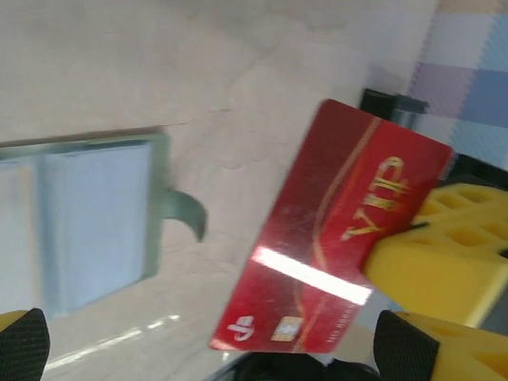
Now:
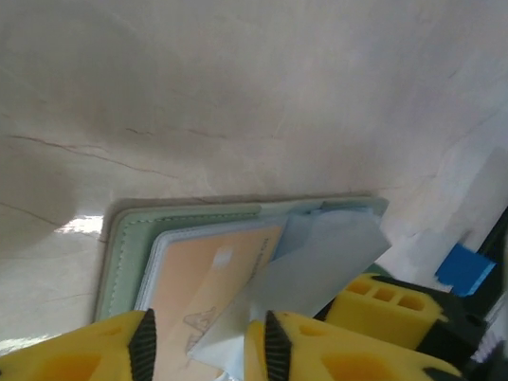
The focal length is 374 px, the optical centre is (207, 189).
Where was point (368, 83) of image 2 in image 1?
[81, 31]
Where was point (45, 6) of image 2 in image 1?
out of view
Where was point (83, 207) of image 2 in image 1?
out of view
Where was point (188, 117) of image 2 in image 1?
out of view
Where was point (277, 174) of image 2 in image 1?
[10, 121]
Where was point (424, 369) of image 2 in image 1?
on the gripper
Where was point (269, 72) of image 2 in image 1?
out of view
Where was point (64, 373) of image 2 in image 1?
on the gripper
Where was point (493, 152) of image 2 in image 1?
[296, 83]
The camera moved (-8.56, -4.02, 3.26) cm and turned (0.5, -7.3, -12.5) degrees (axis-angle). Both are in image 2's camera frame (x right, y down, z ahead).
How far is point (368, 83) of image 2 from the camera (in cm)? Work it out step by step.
In image 1: (81, 31)
Lens distortion: small
Without the rotation = (81, 31) rotated by (-0.5, 7.3, 12.5) degrees = (167, 21)
Parallax in x = 167 - 368 = -201 px
Pixels from centre = 167 - 207 = -40 px
Depth = (focal length * move right - pixels from centre * move ahead) / parallax = (374 * (-8.56) - (-40) * 3.26) / (-201) = (-3201.44 - (-130.4)) / (-201) = -3071.04 / (-201) = 15.3 cm
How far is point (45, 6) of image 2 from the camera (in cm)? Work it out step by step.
In image 1: out of view, so can't triangulate
Depth ~ 7.4 cm
